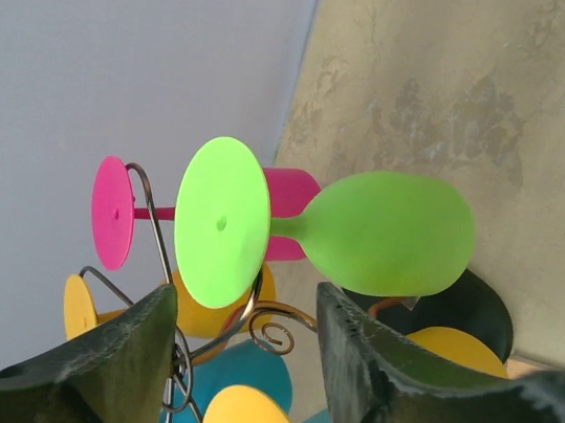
**Question:** Distance of pixel (389, 395) from the lens?
**Answer:** around 6 cm

**Question:** Is it the case that pixel (303, 379) lies farther from the camera than pixel (43, 374)? True or false?
**Answer:** true

**Question:** What's the distance to pixel (321, 84) from the camera position?
**Answer:** around 58 cm

**Question:** what depth is pixel (254, 196) at
**Answer:** around 16 cm

**Question:** Give me the range from the camera to pixel (557, 139).
**Answer:** around 37 cm

**Question:** What is the distance between pixel (557, 139) and pixel (66, 23), measured point to point?
**Answer:** around 50 cm

**Question:** How far is pixel (66, 23) from me, looking through this camera?
**Answer:** around 42 cm

